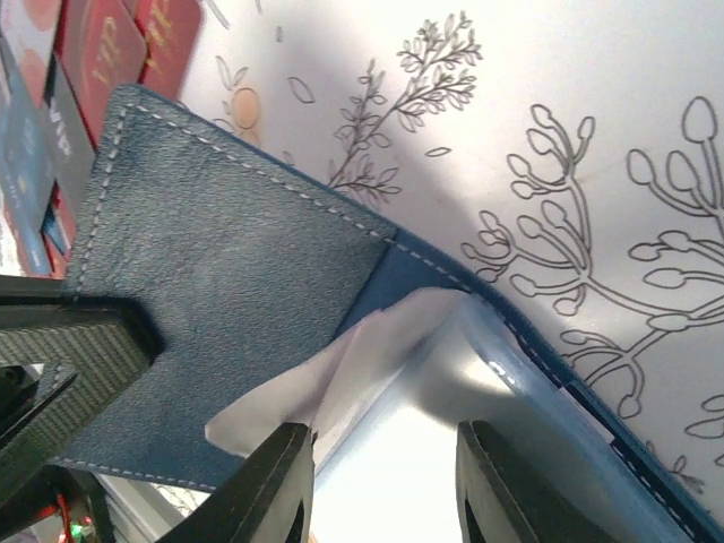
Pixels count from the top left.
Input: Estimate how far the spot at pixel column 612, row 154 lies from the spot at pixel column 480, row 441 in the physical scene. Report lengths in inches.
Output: approximately 2.0 inches
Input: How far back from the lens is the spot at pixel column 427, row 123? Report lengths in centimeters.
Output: approximately 9.7 centimeters
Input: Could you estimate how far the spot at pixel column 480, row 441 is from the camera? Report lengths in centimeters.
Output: approximately 8.1 centimeters
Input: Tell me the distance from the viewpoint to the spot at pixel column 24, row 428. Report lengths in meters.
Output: approximately 0.112 meters
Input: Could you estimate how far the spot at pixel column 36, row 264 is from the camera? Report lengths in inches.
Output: approximately 13.0 inches
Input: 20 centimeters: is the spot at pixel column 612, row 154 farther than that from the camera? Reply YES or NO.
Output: NO
